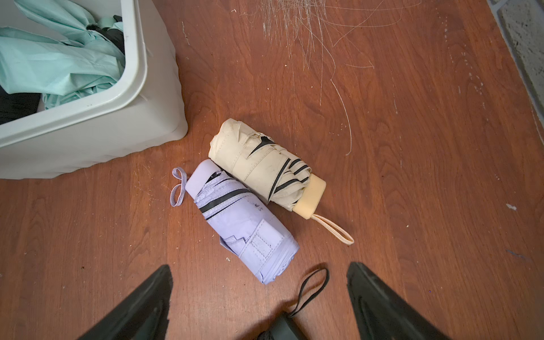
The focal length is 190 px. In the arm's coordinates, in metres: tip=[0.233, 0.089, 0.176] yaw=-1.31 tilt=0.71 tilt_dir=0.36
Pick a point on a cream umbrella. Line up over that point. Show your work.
Cream umbrella: at (262, 165)
Spot straight below the gripper: (274, 245)
Offset right in the picture ≈ -0.014 m
Offset up in the picture ≈ 0.086 m
Picture right, in the arm's axes = (cos(yaw), sin(yaw)) = (cos(-1.31), sin(-1.31)) = (0.258, -0.966)
Picture up, in the arm's axes = (-sin(yaw), cos(yaw)) = (0.966, 0.258)
Move = offset right * picture right + offset up * picture up = -0.014 * (0.258, -0.966) + 0.086 * (0.966, 0.258) = (0.079, 0.036) m
Goal = tip + move = (0.233, 0.089) + (0.079, 0.036) = (0.312, 0.125) m
Distance to move = sqrt(0.079^2 + 0.036^2) = 0.087 m
Lined up already (within 0.02 m)? 0.087 >= 0.02, so no
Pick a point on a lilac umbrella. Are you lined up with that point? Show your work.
Lilac umbrella: at (244, 221)
Spot straight below the gripper: (274, 245)
Offset right in the picture ≈ -0.035 m
Offset up in the picture ≈ 0.023 m
Picture right, in the arm's axes = (cos(yaw), sin(yaw)) = (cos(-1.31), sin(-1.31)) = (0.258, -0.966)
Picture up, in the arm's axes = (-sin(yaw), cos(yaw)) = (0.966, 0.258)
Move = offset right * picture right + offset up * picture up = -0.035 * (0.258, -0.966) + 0.023 * (0.966, 0.258) = (0.013, 0.040) m
Goal = tip + move = (0.233, 0.089) + (0.013, 0.040) = (0.246, 0.129) m
Distance to move = sqrt(0.013^2 + 0.040^2) = 0.042 m
Lined up (within 0.02 m)? 0.042 >= 0.02, so no
